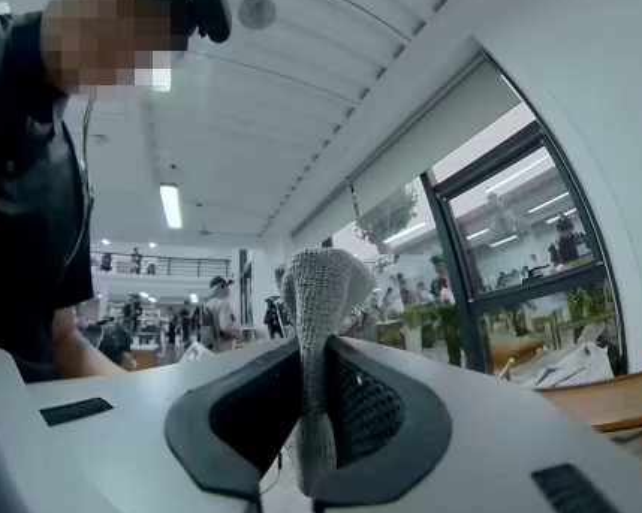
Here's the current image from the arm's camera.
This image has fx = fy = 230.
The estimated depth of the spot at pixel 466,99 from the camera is 118.2 centimetres.
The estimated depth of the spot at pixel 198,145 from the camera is 192.7 centimetres.
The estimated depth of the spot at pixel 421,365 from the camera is 8.0 centimetres.
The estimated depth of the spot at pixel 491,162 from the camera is 116.3 centimetres.
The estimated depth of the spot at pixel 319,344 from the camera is 9.8 centimetres.
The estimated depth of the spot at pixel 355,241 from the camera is 254.8 centimetres.
